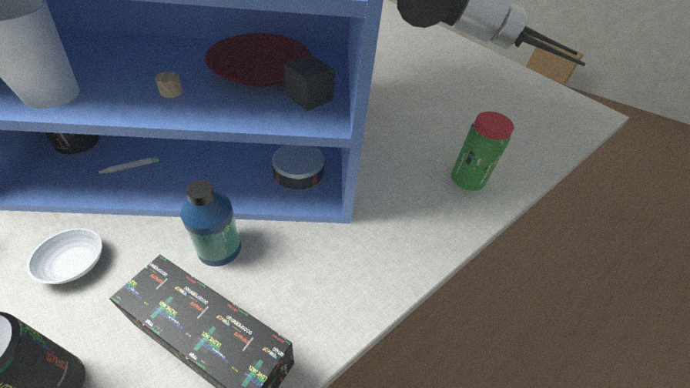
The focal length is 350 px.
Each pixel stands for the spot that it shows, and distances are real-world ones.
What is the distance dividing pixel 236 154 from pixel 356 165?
0.26 metres

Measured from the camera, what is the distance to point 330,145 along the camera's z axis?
42.6cm

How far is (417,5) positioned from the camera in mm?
569

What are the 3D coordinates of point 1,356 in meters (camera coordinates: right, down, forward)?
(-0.272, 0.129, 0.275)

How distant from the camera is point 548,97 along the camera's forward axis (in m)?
0.85

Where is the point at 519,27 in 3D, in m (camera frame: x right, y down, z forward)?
(0.280, -0.267, 0.557)

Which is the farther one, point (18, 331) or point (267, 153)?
point (267, 153)

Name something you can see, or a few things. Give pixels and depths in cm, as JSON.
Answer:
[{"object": "pen", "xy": [129, 165], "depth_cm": 56.0}, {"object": "jar", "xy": [482, 150], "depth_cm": 54.0}, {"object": "box", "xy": [204, 328], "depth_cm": 35.2}, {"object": "plate", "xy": [254, 58], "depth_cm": 52.2}]

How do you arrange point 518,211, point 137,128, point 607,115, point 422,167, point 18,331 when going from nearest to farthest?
1. point 18,331
2. point 137,128
3. point 518,211
4. point 422,167
5. point 607,115

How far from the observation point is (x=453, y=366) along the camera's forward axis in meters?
1.21

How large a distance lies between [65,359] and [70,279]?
0.372ft

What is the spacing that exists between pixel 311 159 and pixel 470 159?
257 millimetres

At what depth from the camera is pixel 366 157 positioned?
650 millimetres

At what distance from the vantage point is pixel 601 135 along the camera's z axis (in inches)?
29.83

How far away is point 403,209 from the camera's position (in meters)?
0.57

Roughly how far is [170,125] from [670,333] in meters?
1.85

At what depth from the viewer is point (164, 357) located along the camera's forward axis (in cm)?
39.5

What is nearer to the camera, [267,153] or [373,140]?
[267,153]
